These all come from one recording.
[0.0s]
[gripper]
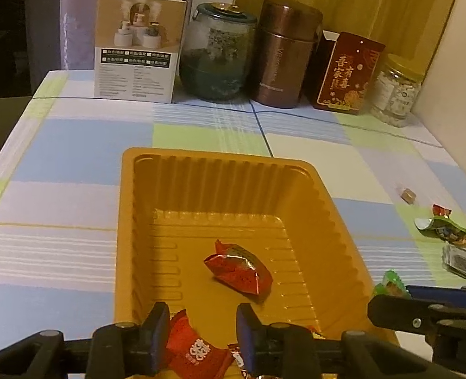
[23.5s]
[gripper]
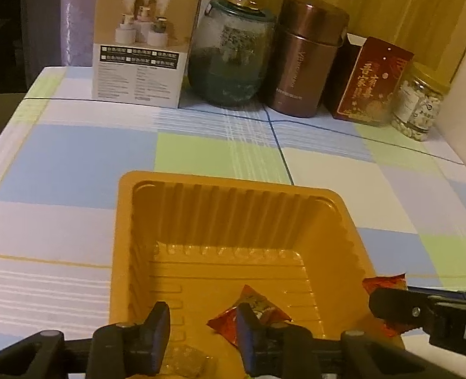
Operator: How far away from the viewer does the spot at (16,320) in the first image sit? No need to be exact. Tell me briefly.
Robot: 24 cm or so.
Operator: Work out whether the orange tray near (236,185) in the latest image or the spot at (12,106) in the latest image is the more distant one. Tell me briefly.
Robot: The spot at (12,106) in the latest image, I'd say.
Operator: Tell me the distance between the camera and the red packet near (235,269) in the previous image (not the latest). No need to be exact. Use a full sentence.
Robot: The red packet near (235,269) in the previous image (not the latest) sits about 30 cm away.
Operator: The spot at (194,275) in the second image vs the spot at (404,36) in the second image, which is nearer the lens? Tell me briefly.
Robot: The spot at (194,275) in the second image is closest.
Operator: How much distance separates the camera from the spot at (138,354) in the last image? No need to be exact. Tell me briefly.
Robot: Around 9 cm.
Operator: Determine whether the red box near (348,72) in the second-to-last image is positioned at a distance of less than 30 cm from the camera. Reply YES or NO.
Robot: NO
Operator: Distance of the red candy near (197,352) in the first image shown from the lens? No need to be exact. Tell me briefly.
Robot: Close to 23 cm.
